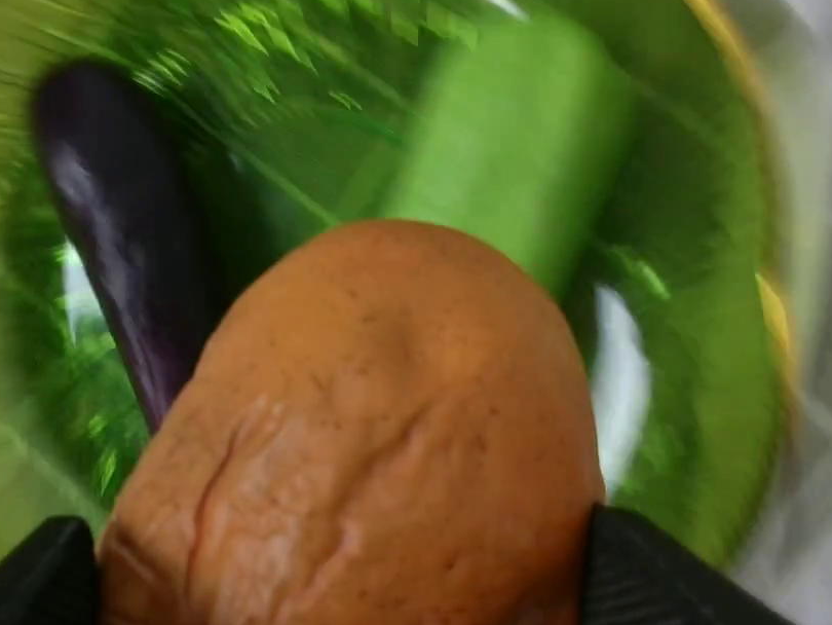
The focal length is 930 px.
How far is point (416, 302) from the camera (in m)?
0.107
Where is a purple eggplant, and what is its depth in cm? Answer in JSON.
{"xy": [128, 209], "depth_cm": 26.2}
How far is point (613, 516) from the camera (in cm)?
11.0
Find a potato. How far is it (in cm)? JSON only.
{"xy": [343, 538], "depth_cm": 9.6}
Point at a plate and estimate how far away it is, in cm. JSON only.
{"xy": [279, 44], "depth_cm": 28.6}
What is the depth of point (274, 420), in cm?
10.1
